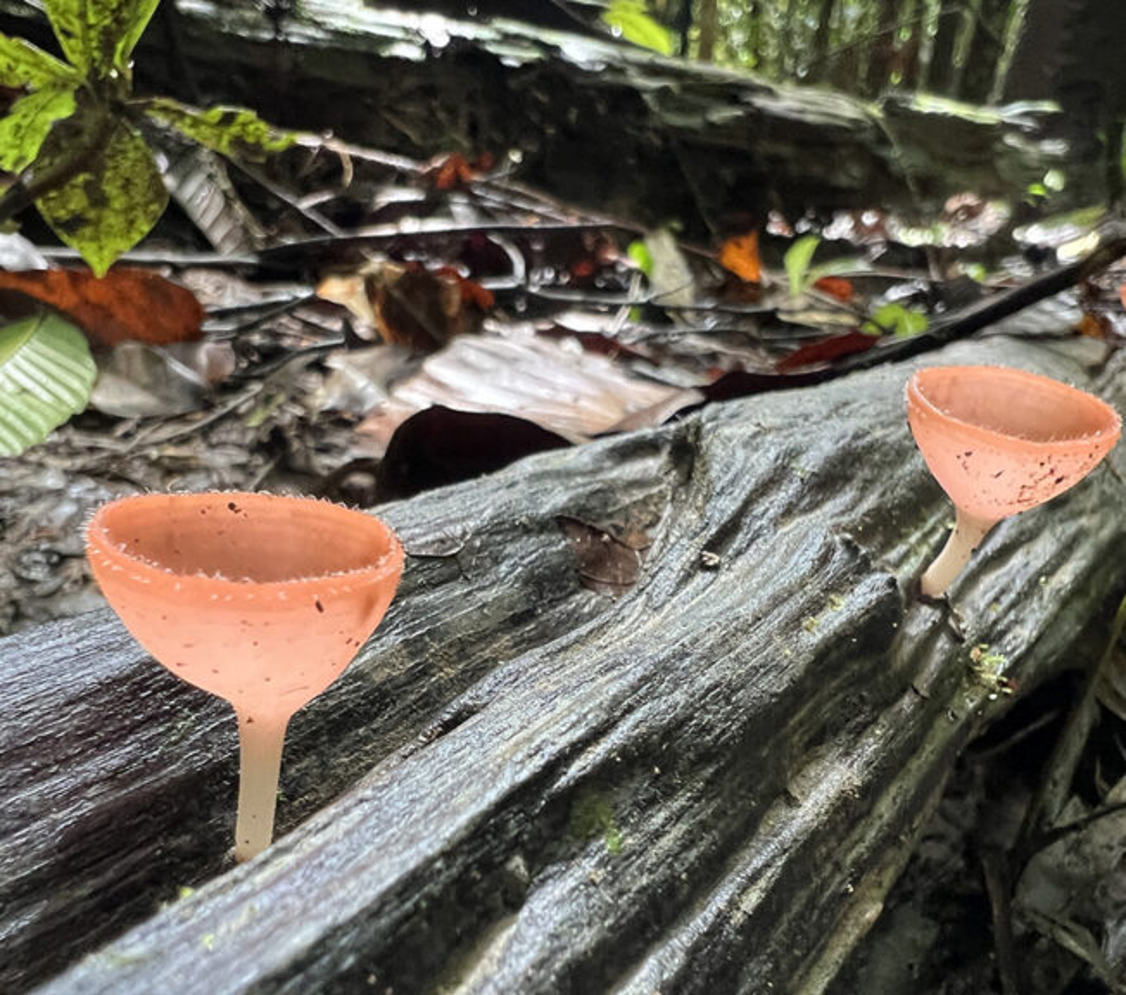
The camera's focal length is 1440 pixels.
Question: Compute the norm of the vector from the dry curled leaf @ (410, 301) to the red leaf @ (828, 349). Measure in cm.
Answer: 10.9 centimeters.

